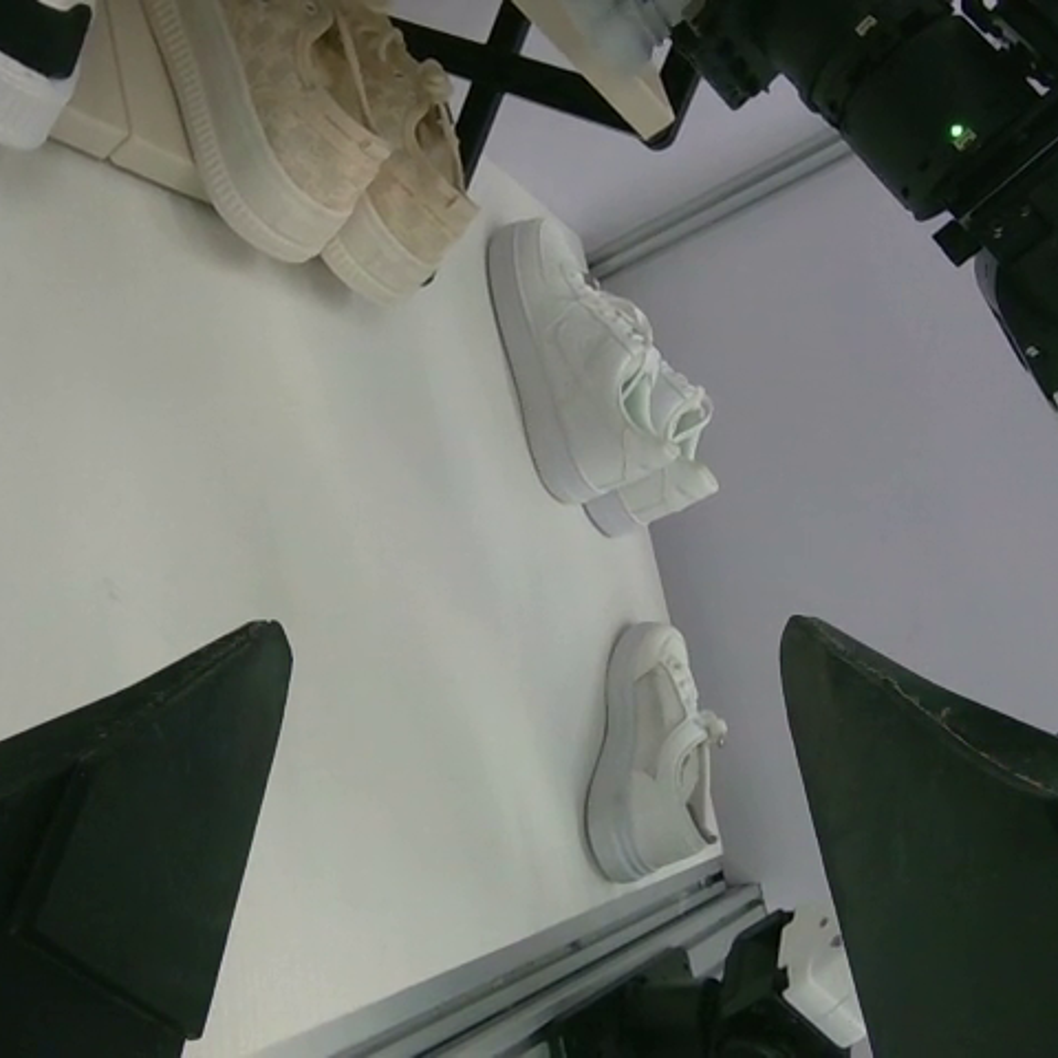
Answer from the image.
Starting from the shoe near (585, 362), which way in the image do you go to reach the white sneaker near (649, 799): up or down?
A. up B. down
-> B
Based on the image, is the white sneaker less than 100 mm across?
A. No B. Yes
-> B
width of the shoe more than 90 mm?
A. Yes B. No
-> A
